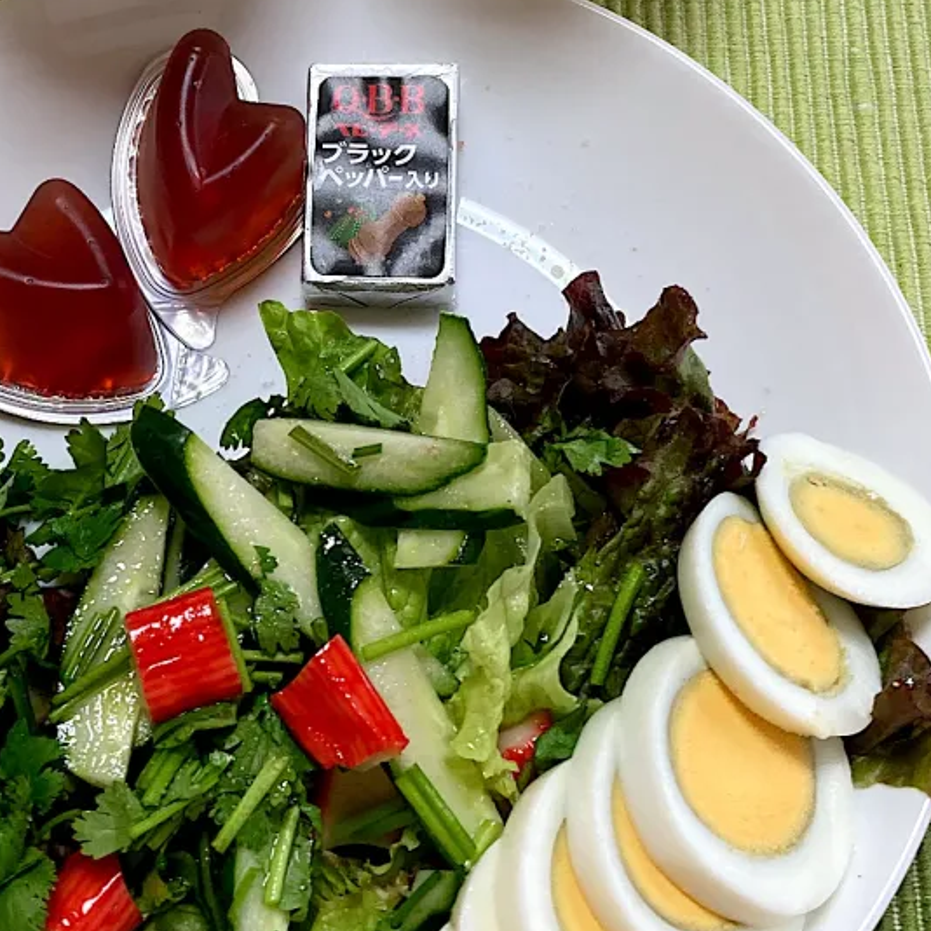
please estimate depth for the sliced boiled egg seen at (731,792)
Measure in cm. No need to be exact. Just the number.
34
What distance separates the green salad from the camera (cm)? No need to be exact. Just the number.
35
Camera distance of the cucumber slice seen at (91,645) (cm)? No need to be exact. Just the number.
37
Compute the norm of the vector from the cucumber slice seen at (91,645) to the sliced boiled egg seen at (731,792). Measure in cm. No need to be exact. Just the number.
11
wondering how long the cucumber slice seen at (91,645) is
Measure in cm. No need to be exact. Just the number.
5
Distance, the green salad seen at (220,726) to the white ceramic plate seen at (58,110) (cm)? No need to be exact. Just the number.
12
